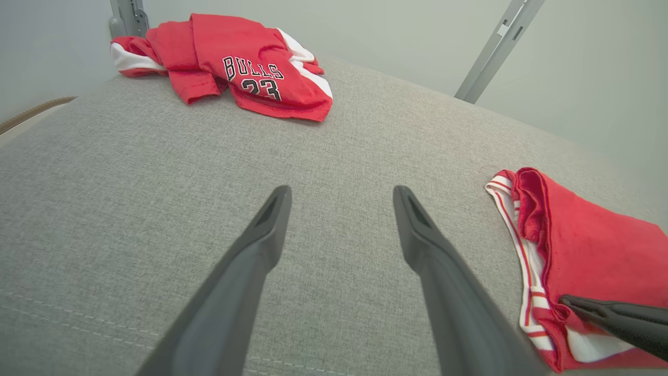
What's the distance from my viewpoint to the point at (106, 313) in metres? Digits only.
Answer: 0.139
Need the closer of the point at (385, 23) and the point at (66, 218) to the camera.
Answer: point at (66, 218)
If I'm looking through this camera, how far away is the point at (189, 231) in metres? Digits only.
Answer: 0.173
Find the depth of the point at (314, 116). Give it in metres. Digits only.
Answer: 0.268
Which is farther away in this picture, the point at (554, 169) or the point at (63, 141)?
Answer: point at (554, 169)
